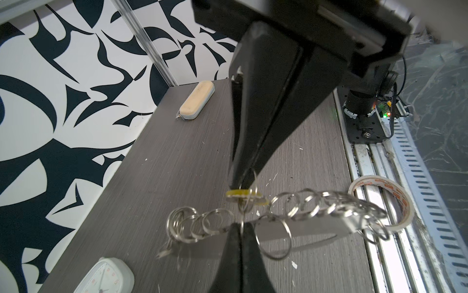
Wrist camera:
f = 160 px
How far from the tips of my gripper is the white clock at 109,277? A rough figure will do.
41 centimetres
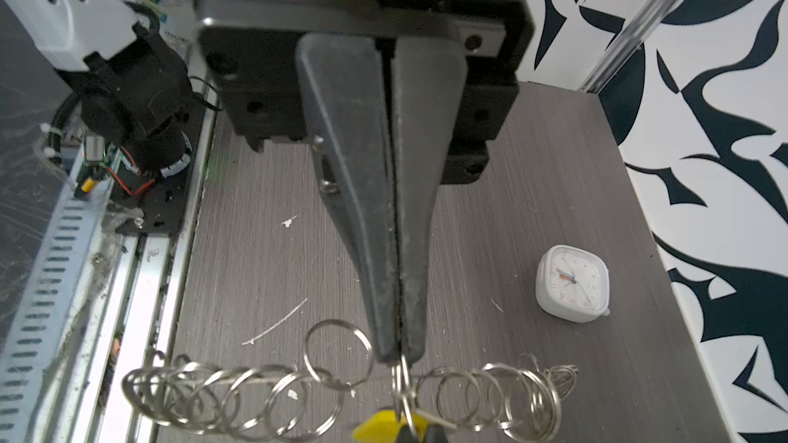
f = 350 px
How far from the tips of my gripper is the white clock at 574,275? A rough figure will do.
45 centimetres
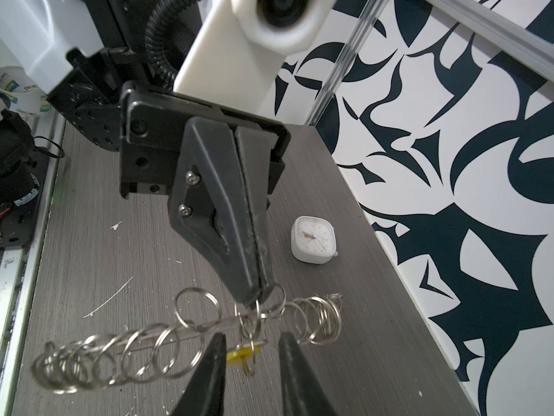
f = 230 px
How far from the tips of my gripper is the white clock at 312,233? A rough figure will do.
44 centimetres
